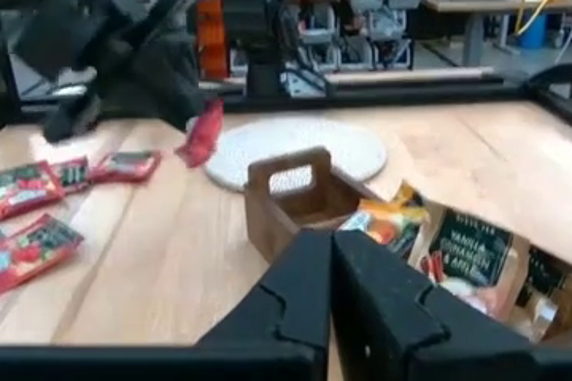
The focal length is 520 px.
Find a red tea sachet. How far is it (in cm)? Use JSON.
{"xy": [124, 165], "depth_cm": 54.8}
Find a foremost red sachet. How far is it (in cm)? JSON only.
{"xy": [46, 242], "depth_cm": 40.7}
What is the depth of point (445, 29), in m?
2.417
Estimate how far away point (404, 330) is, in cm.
6.3
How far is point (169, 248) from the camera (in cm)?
41.2
